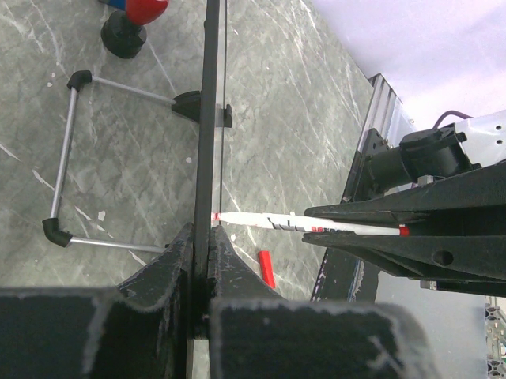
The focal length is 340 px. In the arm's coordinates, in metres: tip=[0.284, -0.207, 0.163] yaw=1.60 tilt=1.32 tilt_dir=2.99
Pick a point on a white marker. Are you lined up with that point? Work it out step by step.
White marker: pixel (293, 223)
Where the gripper would land, going straight down: (94, 272)
Error right in the picture ≈ 0.082 m
Error up in the picture ≈ 0.024 m
Picture right, in the arm's axes = (cos(yaw), sin(yaw)) = (cos(1.60), sin(1.60)) = (-0.029, 1.000)
Picture up, in the arm's axes = (-sin(yaw), cos(yaw)) = (-1.000, -0.029)
Move = error right × picture right + error up × picture up = 0.082 × (-0.029, 1.000) + 0.024 × (-1.000, -0.029) = (-0.026, 0.081) m
New position = tip + move = (0.284, -0.207) + (-0.026, 0.081) = (0.258, -0.126) m
Distance to move = √((-0.026)² + 0.081²) = 0.085 m
Lined up (within 0.02 m)? 0.085 ≥ 0.02, so no
